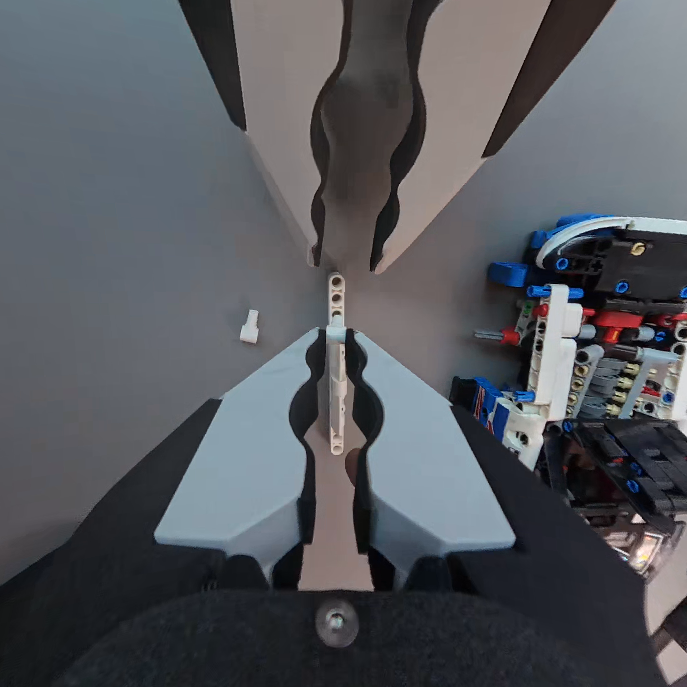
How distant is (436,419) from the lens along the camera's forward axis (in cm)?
8.9

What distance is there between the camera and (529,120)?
16.7 cm

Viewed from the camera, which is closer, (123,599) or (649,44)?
(123,599)

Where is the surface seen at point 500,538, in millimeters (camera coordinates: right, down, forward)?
(28, 34, 62)

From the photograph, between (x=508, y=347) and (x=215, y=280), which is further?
(x=508, y=347)

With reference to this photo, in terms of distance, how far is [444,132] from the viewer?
0.10 meters

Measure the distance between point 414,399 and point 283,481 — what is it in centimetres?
4.1

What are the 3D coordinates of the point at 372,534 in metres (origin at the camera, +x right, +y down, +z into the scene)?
(0.006, 0.040, 0.073)

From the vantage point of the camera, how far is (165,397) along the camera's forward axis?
19.1 cm

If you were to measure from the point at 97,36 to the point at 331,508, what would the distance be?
25.2cm

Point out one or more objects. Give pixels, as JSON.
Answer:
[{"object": "small white connector", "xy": [336, 335]}]

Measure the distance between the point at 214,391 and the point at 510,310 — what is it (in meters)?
0.16

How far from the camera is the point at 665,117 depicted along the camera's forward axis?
0.569 ft

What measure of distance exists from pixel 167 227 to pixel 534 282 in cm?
17.4

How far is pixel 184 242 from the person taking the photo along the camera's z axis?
166 millimetres

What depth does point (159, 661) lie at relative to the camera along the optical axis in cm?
4.3

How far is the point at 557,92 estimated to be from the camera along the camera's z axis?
16.4 centimetres
